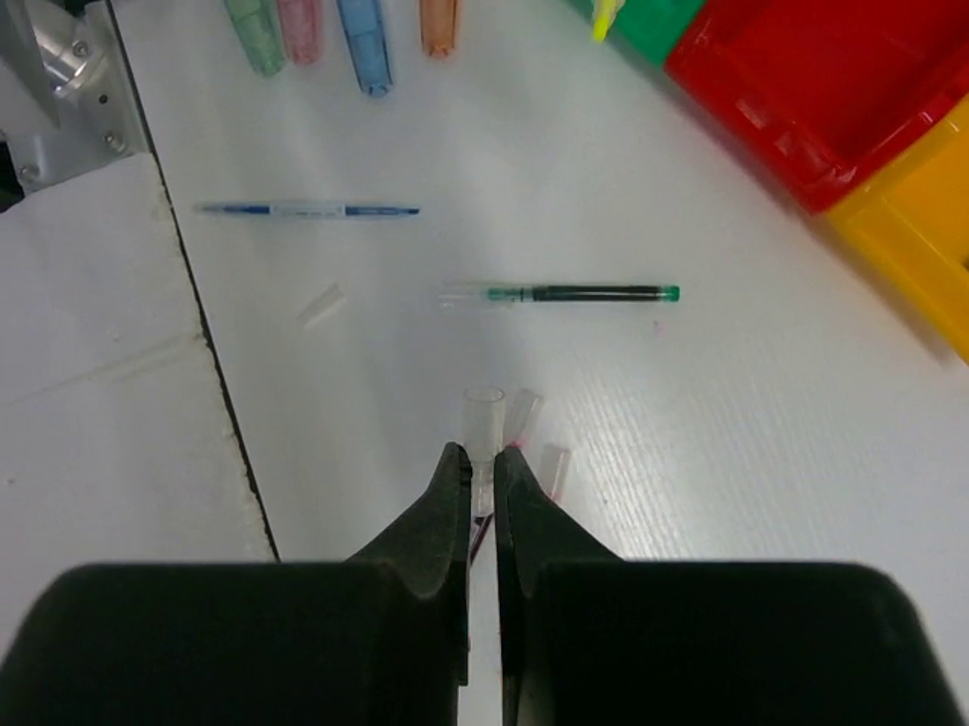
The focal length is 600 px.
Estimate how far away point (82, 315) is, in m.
0.375
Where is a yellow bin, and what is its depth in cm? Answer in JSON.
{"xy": [906, 220], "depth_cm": 29.2}
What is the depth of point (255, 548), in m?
0.361
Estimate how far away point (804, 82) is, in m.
0.346
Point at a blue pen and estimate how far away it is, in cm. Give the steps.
Position in the image: (379, 82)
Endpoints: (350, 50), (385, 44)
Apparent size = sqrt((385 - 350)^2 + (50 - 44)^2) = 36 px
Real size ≈ 2.2 cm
Depth = focal length * real size / apparent size = 600 * 2.2 / 36 = 36.7 cm
